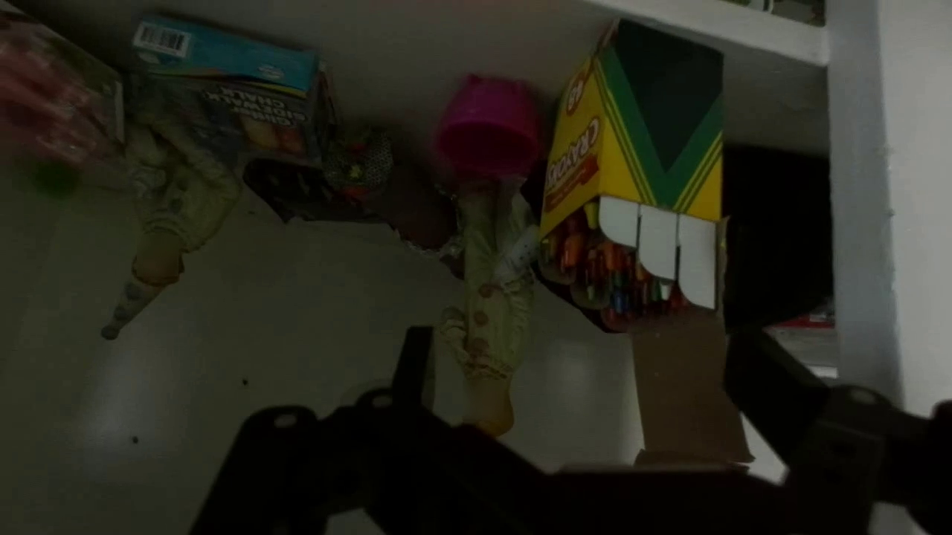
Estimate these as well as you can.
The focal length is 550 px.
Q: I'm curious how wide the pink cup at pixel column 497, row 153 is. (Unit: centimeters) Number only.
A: 5.0
